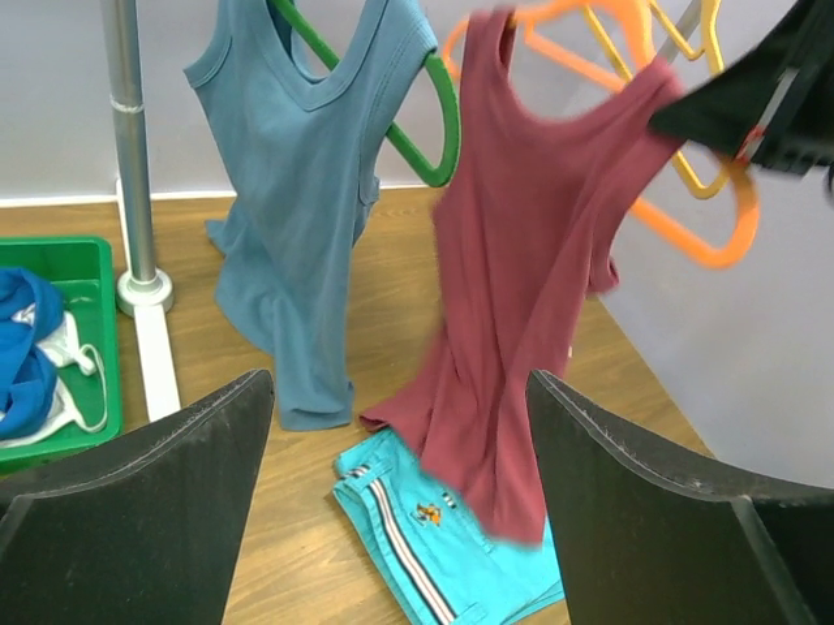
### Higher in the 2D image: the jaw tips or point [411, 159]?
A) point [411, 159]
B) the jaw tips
A)

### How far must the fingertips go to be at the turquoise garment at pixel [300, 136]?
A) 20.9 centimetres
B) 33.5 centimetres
B)

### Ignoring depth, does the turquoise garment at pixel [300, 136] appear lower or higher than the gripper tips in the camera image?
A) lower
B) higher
B)

